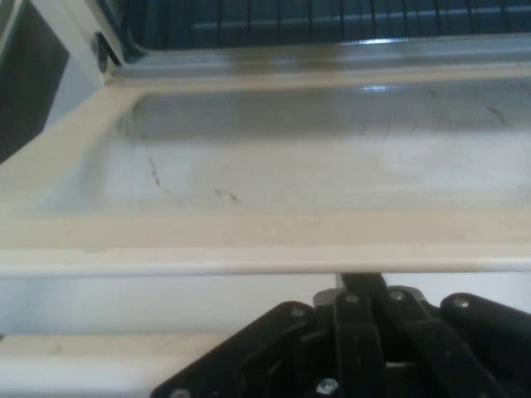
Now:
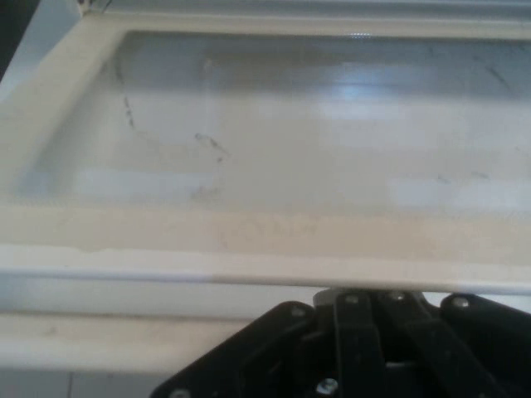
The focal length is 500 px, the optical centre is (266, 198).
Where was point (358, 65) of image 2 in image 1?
[364, 111]
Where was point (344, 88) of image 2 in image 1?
[353, 134]
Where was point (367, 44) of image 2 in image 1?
[373, 90]
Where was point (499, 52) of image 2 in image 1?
[501, 91]
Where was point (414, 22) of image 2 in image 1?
[416, 68]
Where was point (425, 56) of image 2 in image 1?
[428, 100]
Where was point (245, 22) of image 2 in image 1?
[256, 78]
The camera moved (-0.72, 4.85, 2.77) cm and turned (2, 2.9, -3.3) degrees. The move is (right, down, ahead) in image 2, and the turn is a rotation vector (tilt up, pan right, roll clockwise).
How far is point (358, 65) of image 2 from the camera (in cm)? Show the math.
Match in image 1: (364, 111)
Lens distortion: small
Corrected for the turn = (364, 111) rotated by (-2, -2.9, 3.3) degrees = (342, 135)
Parallax in y = 135 − 65 = 70 px
Pixels from centre = 135 − 198 = -63 px
Depth = (focal length × move down − pixels from centre × move ahead) / parallax = (500 × 4.85 − (-63) × 2.77) / 70 = (2425 − (-174.51)) / 70 = 2599.51 / 70 = 37.1 cm
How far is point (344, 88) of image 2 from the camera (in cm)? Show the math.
Match in image 1: (353, 134)
Lens distortion: small
Corrected for the turn = (353, 134) rotated by (-2, -2.9, 3.3) degrees = (330, 156)
Parallax in y = 156 − 88 = 68 px
Pixels from centre = 156 − 198 = -42 px
Depth = (focal length × move down − pixels from centre × move ahead) / parallax = (500 × 4.85 − (-42) × 2.77) / 68 = (2425 − (-116.34)) / 68 = 2541.34 / 68 = 37.4 cm
